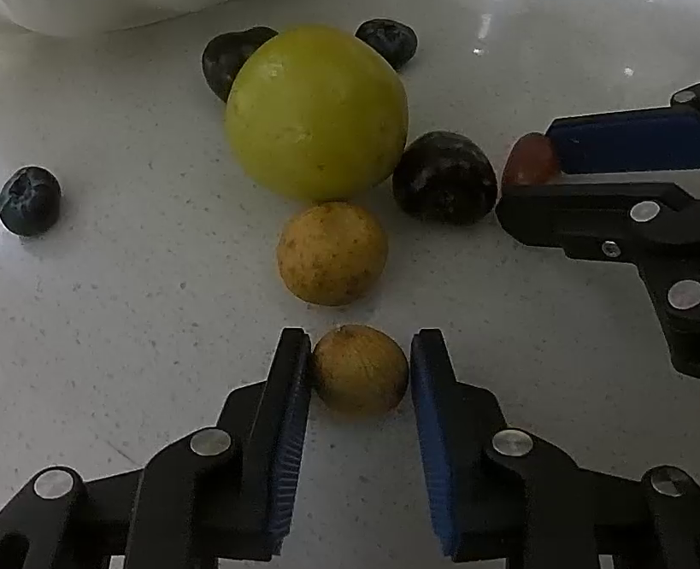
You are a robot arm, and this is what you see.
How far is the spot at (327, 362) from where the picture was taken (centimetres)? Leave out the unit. 12.0
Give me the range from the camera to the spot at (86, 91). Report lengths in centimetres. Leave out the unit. 17.3
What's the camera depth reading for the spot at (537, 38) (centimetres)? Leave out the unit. 19.3
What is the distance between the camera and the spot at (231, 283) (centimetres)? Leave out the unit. 14.2
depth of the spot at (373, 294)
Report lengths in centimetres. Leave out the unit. 14.2
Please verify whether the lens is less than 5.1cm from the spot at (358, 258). No.
